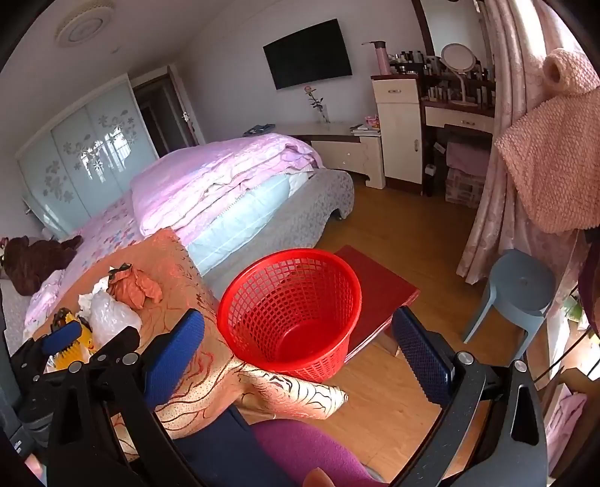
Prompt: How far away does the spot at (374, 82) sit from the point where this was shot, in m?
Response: 1.038 metres

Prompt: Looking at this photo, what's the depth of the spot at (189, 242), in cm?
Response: 79.9 centimetres

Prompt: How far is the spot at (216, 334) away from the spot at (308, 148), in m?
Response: 1.116 metres

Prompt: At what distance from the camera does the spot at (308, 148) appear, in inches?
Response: 45.4 inches

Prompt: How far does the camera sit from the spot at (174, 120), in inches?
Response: 125.8 inches

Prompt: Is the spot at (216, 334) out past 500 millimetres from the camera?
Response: No

